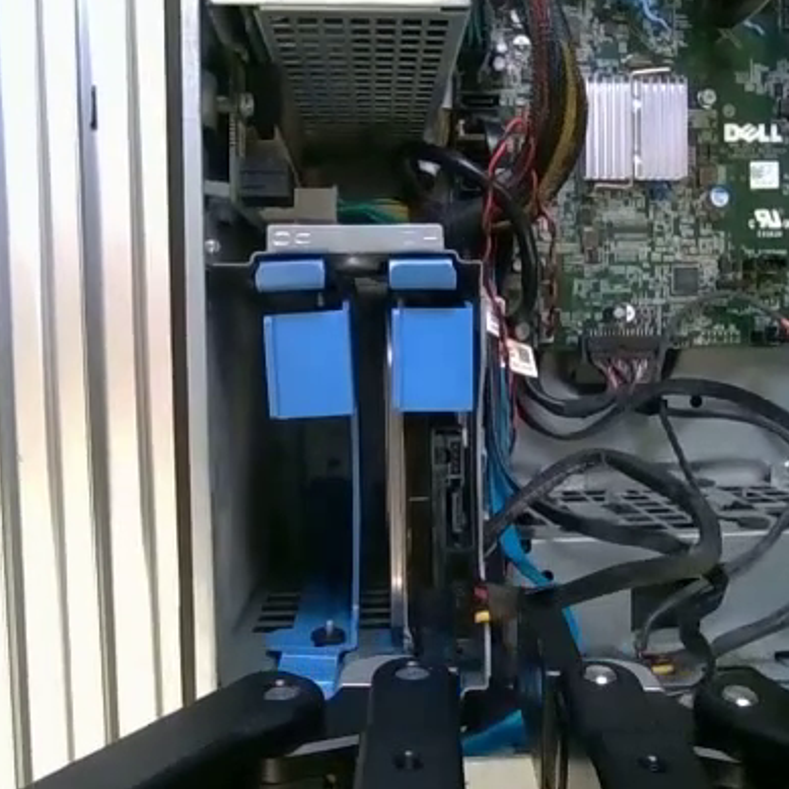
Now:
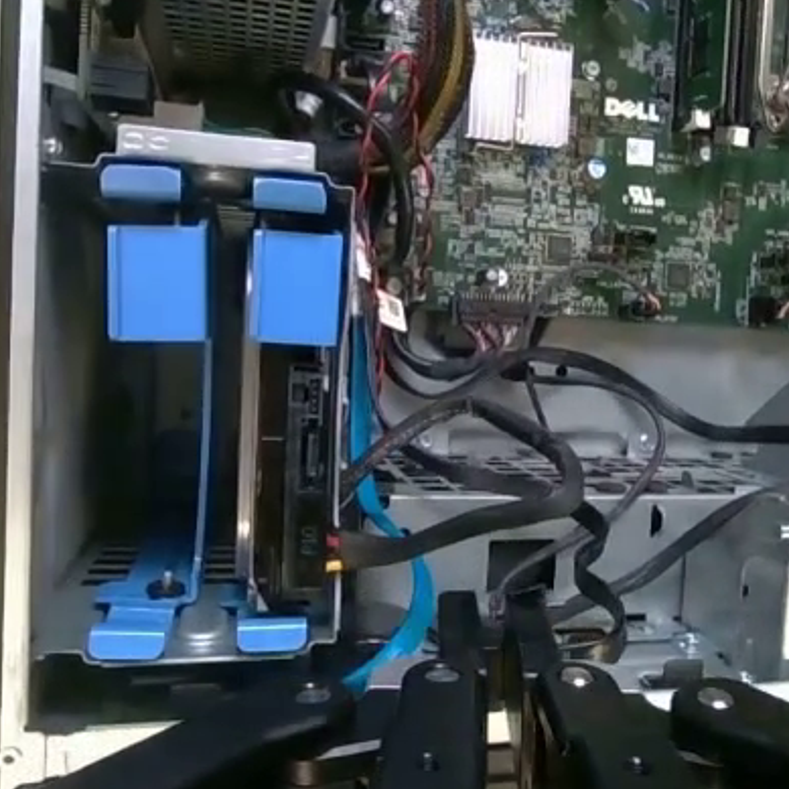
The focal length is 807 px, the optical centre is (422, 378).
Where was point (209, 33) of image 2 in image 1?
[338, 116]
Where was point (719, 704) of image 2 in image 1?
on the gripper
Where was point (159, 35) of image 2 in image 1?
[293, 124]
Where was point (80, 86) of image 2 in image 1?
[232, 191]
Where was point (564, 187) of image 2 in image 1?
[687, 218]
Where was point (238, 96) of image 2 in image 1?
[365, 165]
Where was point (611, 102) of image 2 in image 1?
[730, 128]
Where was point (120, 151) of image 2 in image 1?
[270, 248]
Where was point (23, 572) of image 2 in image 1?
[208, 630]
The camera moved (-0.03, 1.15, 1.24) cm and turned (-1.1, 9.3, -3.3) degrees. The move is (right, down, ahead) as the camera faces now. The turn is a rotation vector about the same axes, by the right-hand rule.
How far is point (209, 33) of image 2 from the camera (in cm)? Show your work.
Match in image 1: (338, 116)
Lens distortion: small
Corrected for the turn = (338, 116) rotated by (1.1, -9.3, 3.3) degrees = (218, 82)
Parallax in y = 82 - 33 = 49 px
Pixels from centre = 82 - 378 = -296 px
Depth = (focal length * move down - pixels from centre * move ahead) / parallax = (807 * 1.15 - (-296) * 1.24) / 49 = (928.05 - (-367.04)) / 49 = 1295.09 / 49 = 26.4 cm
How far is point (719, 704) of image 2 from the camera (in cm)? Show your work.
Match in image 1: it moves with the camera, so can't triangulate
Depth by eye: about 10.3 cm
